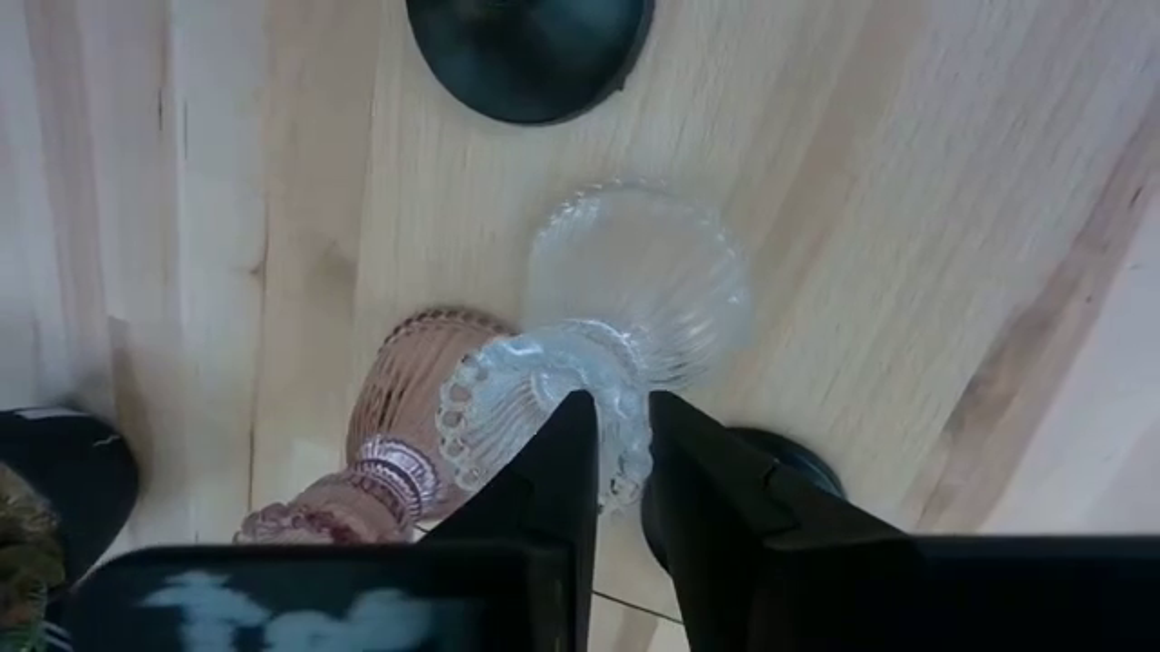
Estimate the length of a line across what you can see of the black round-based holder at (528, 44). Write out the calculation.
Actual span ~ 5.8 cm
Opposite edges: (426, 63), (635, 63)
Span in pixels = 635 - 426 = 209 px
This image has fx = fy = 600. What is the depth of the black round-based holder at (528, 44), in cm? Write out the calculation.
Distance = focal length * actual span / span in pixels = 600 * 5.8 / 209 = 16.7 cm
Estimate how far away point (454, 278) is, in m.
0.199
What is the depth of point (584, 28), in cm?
15.0
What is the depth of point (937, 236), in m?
0.162
